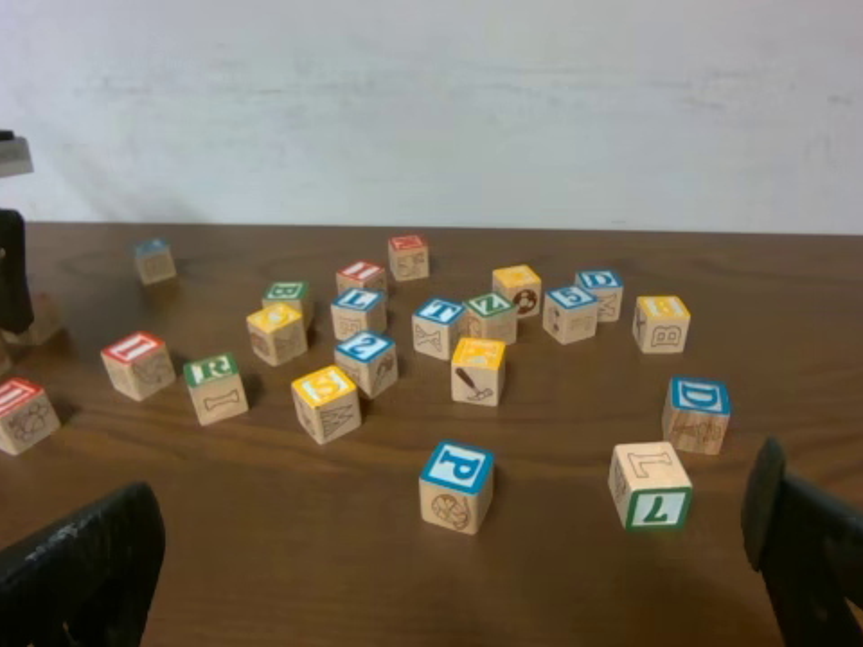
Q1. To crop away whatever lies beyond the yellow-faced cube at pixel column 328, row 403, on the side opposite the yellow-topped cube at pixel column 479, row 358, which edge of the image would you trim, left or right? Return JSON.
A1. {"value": "left"}

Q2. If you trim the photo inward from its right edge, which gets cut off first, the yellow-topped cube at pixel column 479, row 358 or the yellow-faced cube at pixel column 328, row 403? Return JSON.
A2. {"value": "the yellow-topped cube"}

